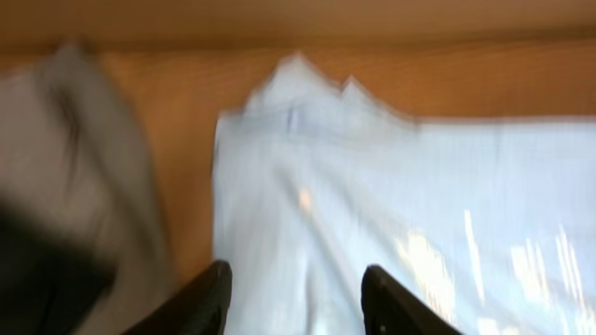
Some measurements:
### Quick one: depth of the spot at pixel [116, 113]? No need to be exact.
27 centimeters.

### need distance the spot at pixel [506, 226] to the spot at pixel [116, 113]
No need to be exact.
43 centimeters.

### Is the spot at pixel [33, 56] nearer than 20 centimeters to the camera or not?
No.

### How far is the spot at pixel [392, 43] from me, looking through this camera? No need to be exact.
35 centimeters.

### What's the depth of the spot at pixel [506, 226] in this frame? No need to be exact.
35 centimeters.

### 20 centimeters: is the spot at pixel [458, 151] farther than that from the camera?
Yes.

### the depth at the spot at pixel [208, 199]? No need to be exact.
30 centimeters.

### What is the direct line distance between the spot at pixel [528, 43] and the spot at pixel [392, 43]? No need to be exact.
19 centimeters.

